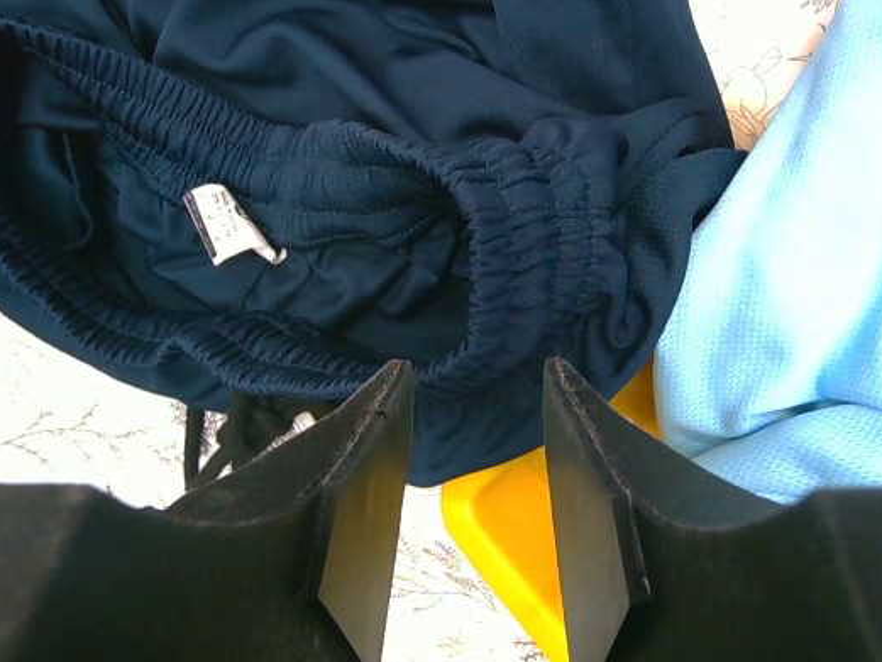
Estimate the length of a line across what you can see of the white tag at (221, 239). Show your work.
True size ≈ 2.0 cm
Endpoints: (209, 252), (246, 215)
Size in pixels = √((246 - 209)² + (252 - 215)²) = 52 px
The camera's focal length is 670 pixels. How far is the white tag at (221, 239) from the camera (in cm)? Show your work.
Depth = focal length × true size / size in pixels = 670 × 2.0 / 52 = 25.8 cm
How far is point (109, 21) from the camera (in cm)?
26.5
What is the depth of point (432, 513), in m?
0.275
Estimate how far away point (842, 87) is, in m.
0.158
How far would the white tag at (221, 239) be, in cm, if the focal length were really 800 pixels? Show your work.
Depth = focal length × true size / size in pixels = 800 × 2.0 / 52 = 30.8 cm
